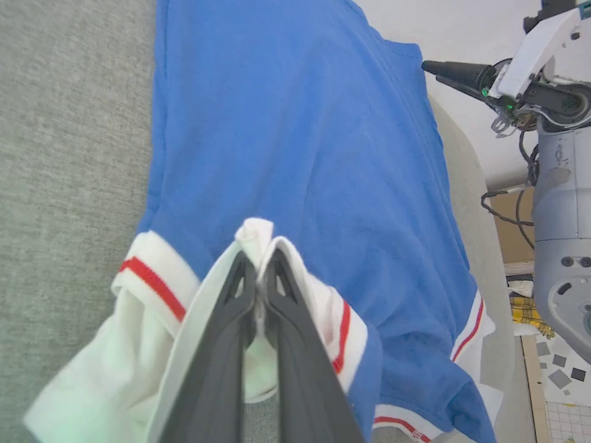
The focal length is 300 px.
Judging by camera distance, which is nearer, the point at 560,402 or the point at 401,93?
the point at 401,93

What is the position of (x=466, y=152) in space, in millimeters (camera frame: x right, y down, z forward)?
(291, -117, 536)

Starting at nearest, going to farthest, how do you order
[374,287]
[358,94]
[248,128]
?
[248,128] → [374,287] → [358,94]

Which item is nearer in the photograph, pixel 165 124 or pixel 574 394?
pixel 165 124

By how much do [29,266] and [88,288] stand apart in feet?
0.06

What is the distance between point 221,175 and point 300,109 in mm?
75

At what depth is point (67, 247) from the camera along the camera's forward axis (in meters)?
0.10

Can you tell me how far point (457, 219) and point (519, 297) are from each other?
1.26m

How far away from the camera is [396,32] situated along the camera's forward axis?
543 millimetres

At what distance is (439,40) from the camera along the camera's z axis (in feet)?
1.84

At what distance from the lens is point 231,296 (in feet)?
0.27

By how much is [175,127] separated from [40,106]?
48mm

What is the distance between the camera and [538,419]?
1672mm

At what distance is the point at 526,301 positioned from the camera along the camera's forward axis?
4.314 ft

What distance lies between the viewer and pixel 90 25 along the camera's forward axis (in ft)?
0.37

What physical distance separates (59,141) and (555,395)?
2.31 m

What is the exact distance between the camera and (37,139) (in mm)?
95

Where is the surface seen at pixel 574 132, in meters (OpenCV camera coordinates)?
(0.245, -0.078, 0.274)

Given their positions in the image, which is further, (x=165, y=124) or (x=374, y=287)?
(x=374, y=287)

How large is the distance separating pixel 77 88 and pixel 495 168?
1.21 meters

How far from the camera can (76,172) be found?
0.334 feet

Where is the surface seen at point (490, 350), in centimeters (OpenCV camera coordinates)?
(25.4, 16.9, 41.6)

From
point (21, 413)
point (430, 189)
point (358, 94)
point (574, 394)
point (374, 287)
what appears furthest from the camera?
point (574, 394)
